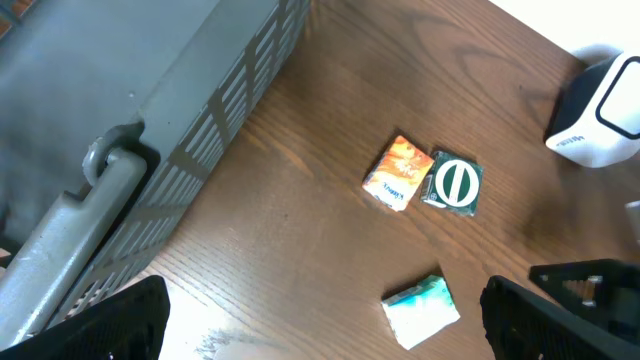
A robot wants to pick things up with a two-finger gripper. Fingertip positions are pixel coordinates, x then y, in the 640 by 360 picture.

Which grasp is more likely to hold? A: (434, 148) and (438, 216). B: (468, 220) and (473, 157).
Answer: A

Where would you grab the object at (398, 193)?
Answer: [[413, 210], [425, 146]]

